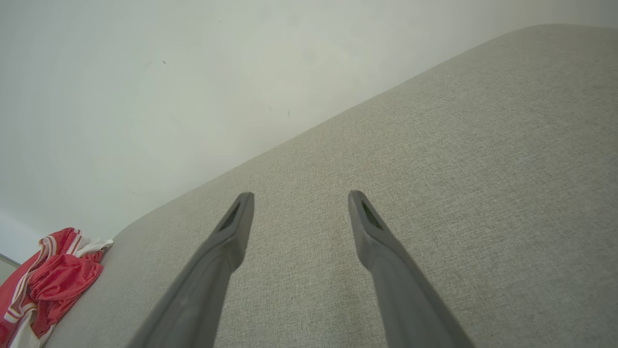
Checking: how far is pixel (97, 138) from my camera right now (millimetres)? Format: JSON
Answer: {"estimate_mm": 653}
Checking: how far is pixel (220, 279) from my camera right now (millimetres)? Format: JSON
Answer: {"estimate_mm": 74}
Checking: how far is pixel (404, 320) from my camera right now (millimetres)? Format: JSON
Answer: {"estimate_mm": 61}
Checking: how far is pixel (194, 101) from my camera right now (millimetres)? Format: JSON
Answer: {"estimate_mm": 588}
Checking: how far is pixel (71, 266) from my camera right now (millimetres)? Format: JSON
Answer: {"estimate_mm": 435}
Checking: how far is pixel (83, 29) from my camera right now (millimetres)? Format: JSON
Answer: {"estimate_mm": 497}
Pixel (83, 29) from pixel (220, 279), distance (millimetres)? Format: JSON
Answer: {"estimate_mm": 748}
